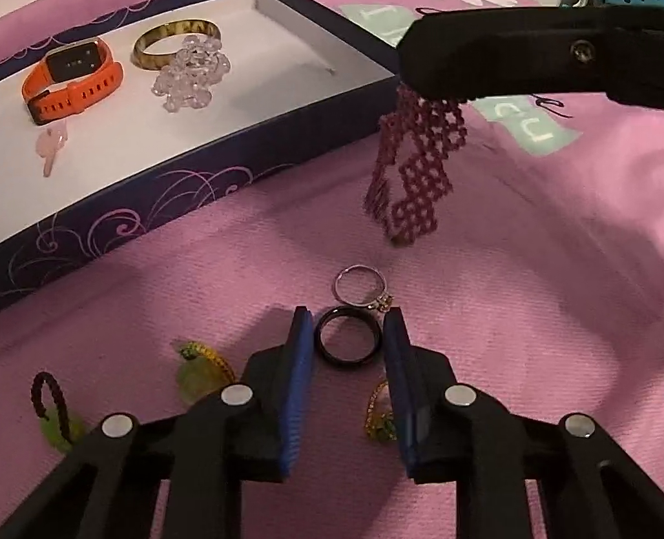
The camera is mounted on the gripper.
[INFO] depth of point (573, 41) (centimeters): 5.2
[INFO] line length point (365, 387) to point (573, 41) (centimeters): 10.9
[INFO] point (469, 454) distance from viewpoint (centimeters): 6.6
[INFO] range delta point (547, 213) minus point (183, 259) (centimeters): 2.3
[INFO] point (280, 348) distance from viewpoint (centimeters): 10.5
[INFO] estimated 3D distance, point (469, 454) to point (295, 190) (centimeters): 12.5
